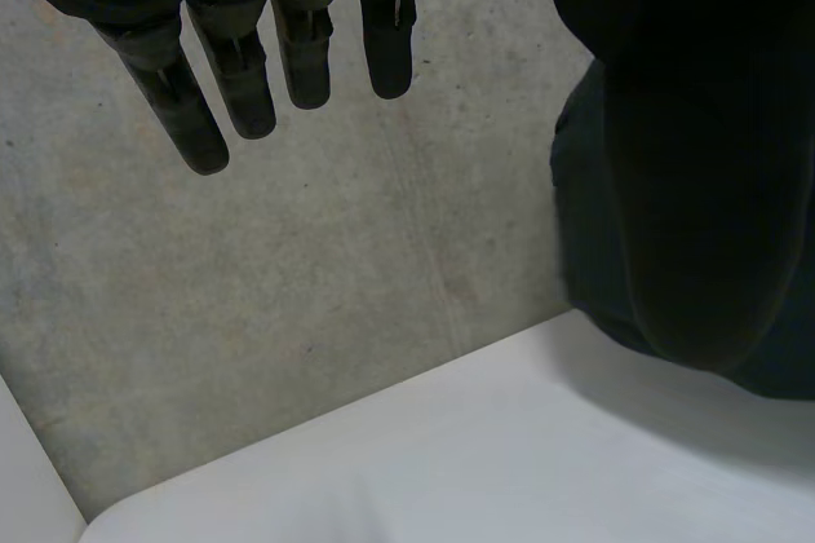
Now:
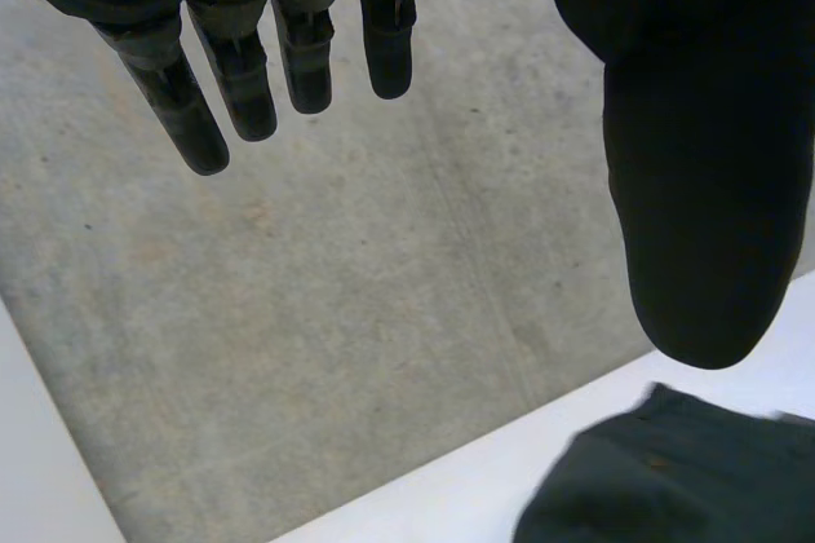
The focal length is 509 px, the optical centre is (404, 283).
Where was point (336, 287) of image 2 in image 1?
[275, 228]
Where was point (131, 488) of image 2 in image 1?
[58, 413]
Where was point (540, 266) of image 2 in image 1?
[476, 223]
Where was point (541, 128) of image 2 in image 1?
[490, 87]
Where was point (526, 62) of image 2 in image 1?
[482, 17]
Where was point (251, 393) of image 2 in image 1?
[184, 327]
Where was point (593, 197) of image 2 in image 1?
[533, 160]
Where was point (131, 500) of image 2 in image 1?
[57, 425]
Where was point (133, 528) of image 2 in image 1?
[60, 451]
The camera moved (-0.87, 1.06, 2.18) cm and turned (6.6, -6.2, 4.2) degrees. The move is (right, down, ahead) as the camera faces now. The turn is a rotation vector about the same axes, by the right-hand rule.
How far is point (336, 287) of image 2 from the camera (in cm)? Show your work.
Same point in image 1: (275, 228)
Lens distortion: small
With the camera's turn undone = (275, 228) rotated by (-6.6, 6.2, -4.2) degrees = (331, 295)
Parallax in y = 295 − 287 = 8 px, too small to triangulate
Depth ≈ 67.8 cm
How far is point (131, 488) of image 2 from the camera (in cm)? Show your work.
Same point in image 1: (58, 413)
Lens distortion: small
With the camera's turn undone = (58, 413) rotated by (-6.6, 6.2, -4.2) degrees = (134, 490)
Parallax in x = 134 − 131 = 3 px, too small to triangulate
Depth ≈ 64.4 cm
